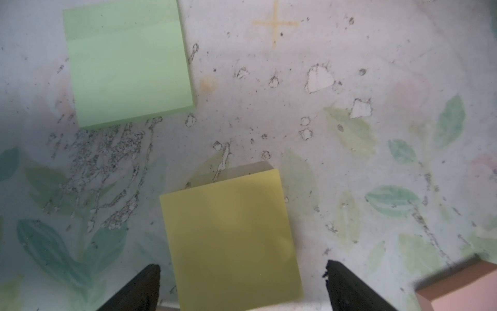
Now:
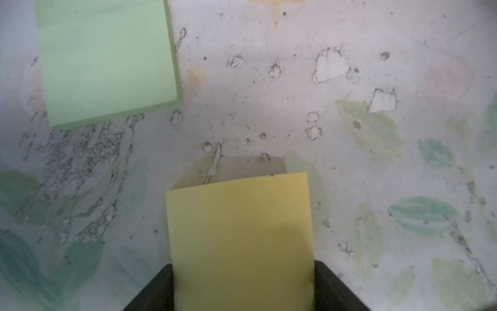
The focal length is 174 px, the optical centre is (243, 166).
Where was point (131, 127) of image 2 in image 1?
[151, 128]
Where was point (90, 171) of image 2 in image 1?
[114, 167]
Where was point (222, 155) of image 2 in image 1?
[230, 153]
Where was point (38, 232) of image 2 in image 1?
[67, 221]
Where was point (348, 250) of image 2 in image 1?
[334, 230]
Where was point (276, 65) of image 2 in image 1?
[275, 77]
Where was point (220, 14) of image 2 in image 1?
[228, 32]
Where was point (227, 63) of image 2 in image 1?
[234, 75]
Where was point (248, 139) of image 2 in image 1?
[252, 139]
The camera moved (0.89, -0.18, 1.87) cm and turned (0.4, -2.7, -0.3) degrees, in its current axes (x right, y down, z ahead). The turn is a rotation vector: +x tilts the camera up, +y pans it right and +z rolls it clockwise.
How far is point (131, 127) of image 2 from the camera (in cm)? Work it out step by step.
Same point in image 1: (151, 128)
Lens distortion: small
Without the rotation = (151, 128) rotated by (-0.4, 2.7, 0.3) degrees = (162, 130)
Shift in x = 162 - 131 = 31 px
Pixels from centre = 162 - 243 = -81 px
Depth = (focal length × move right - pixels from centre × move ahead) / shift = (174 × 0.89 - (-81) × 1.87) / 31 = (154.86 - (-151.47)) / 31 = 306.33 / 31 = 9.9 cm
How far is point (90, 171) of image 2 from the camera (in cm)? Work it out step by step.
Same point in image 1: (114, 167)
Lens distortion: small
Without the rotation = (114, 167) rotated by (-0.4, 2.7, 0.3) degrees = (126, 168)
Shift in x = 126 - 90 = 36 px
Pixels from centre = 126 - 243 = -117 px
Depth = (focal length × move right - pixels from centre × move ahead) / shift = (174 × 0.89 - (-117) × 1.87) / 36 = (154.86 - (-218.79)) / 36 = 373.65 / 36 = 10.4 cm
